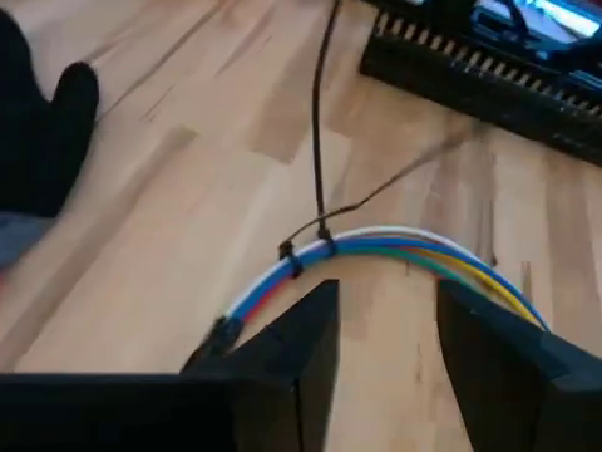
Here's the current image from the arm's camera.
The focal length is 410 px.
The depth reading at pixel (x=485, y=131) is 38 cm.
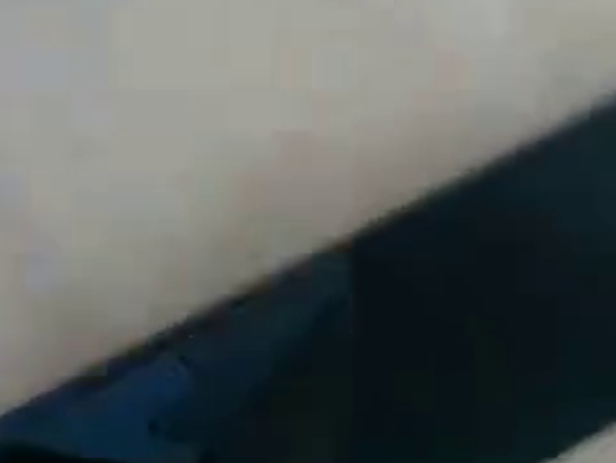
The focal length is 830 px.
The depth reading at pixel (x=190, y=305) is 15 cm.
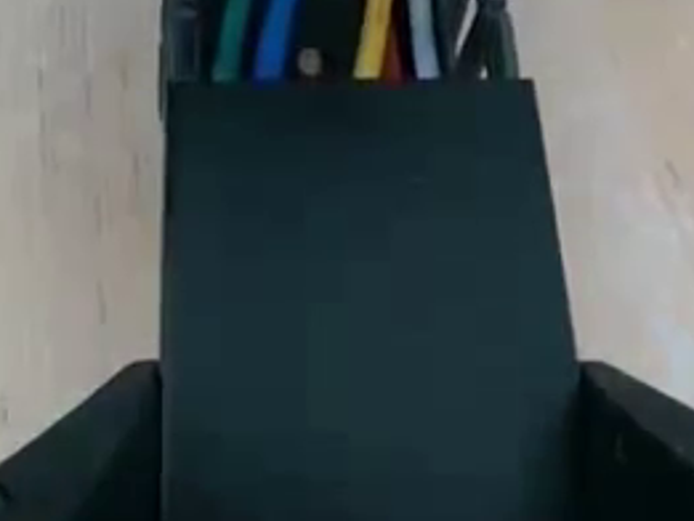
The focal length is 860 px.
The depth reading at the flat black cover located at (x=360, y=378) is 10 cm.
